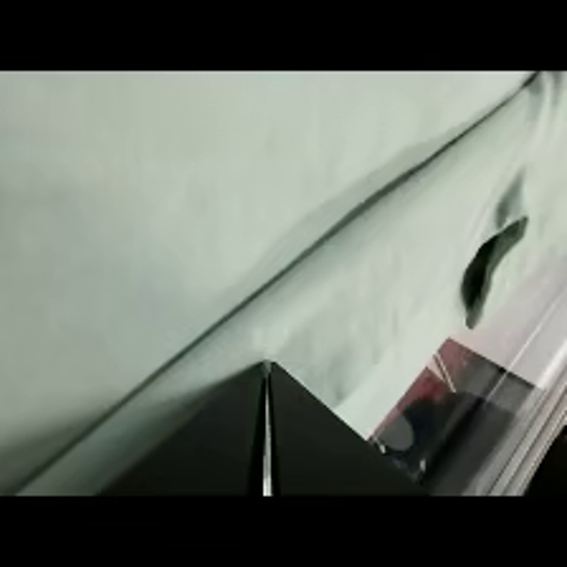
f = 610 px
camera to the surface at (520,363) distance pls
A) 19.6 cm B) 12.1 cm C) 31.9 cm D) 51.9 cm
D)
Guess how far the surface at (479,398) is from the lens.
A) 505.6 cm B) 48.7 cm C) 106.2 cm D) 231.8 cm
B)
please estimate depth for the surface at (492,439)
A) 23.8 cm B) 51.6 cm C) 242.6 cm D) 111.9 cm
B)
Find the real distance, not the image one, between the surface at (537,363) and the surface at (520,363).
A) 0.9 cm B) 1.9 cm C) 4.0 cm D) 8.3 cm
C)
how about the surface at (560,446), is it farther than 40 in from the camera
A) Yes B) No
B)
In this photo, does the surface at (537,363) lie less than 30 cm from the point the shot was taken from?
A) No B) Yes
A)
